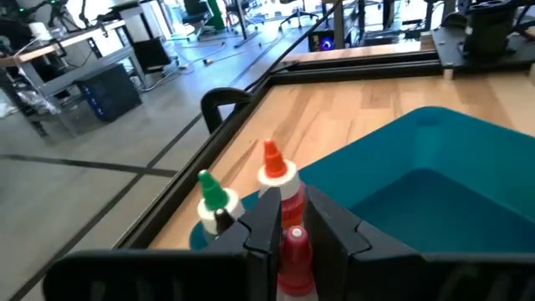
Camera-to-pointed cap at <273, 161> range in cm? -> 16.4
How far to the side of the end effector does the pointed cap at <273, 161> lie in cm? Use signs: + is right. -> -0.8
